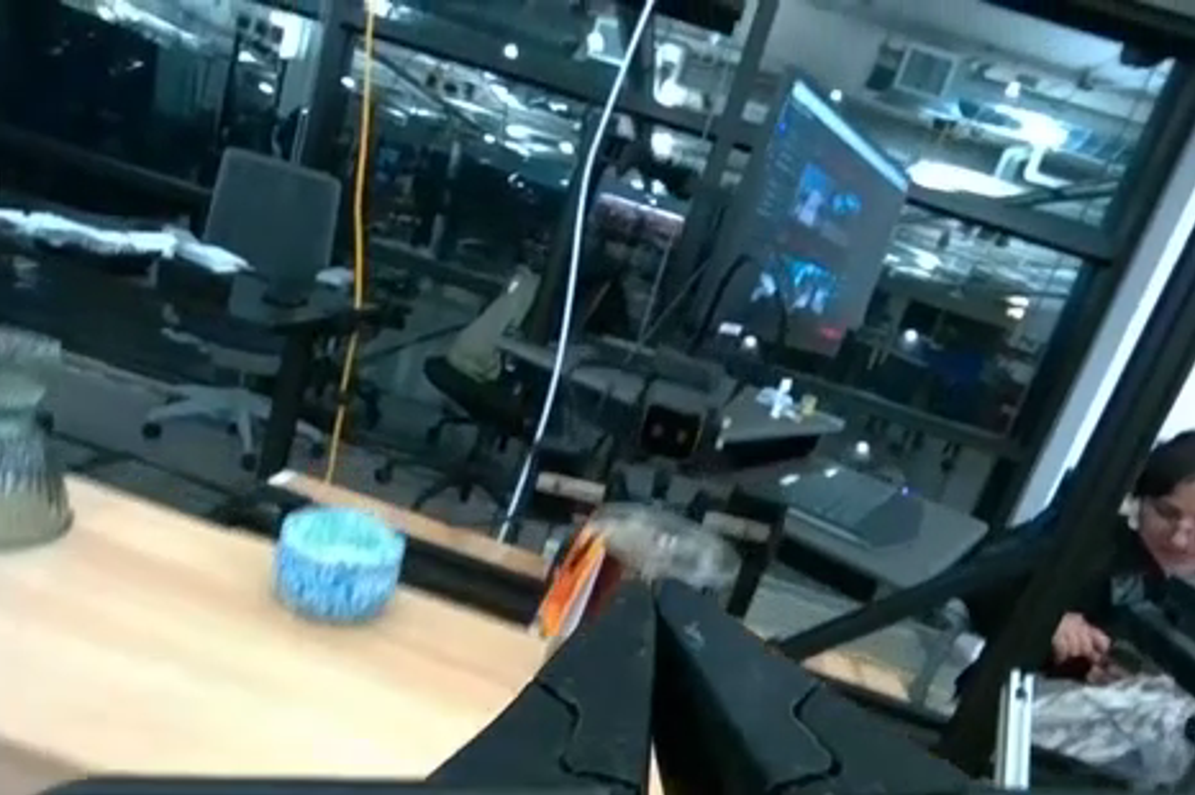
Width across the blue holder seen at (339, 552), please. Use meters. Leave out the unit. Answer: 0.060
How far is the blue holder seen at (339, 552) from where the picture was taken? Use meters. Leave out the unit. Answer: 0.406
